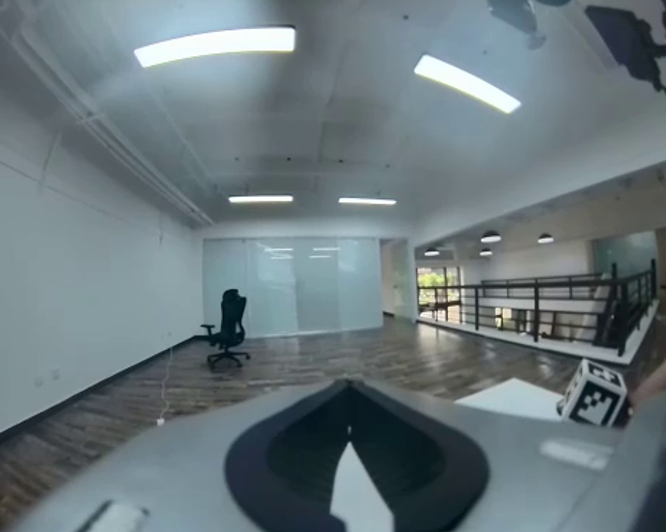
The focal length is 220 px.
Can you tell if the surface at <370, 282> is closer to the camera than the surface at <393, 86>? Reply YES or NO.
NO.
farther from camera: the surface at <224, 240> than the surface at <470, 138>? Reply YES or NO.
YES.
Which one is closer to the lens, the surface at <239, 97> or the surface at <429, 240>, in this image?
The surface at <239, 97>.
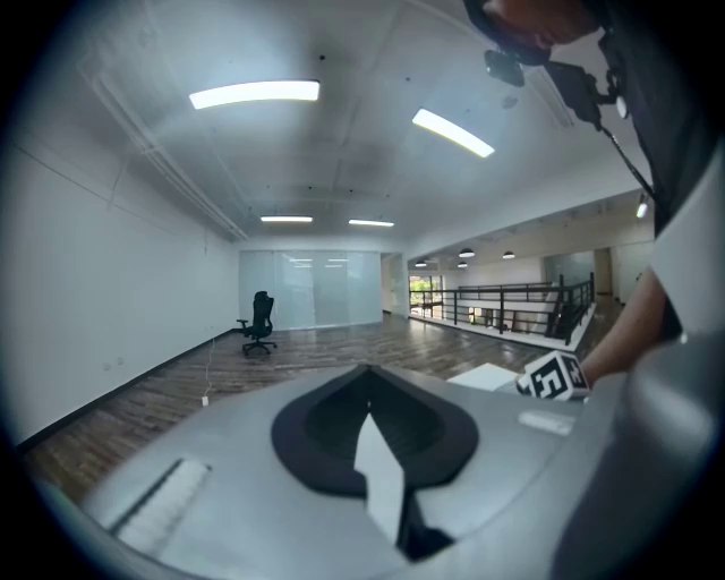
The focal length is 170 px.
Can you tell if the surface at <417, 352> is closer to the camera than the surface at <318, 349>? Reply YES or NO.
YES.
farther from camera: the surface at <310, 332> than the surface at <502, 202>? Reply YES or NO.
YES.
Which one is closer to the lens, the surface at <442, 286> or the surface at <477, 188>, in this image?
The surface at <477, 188>.
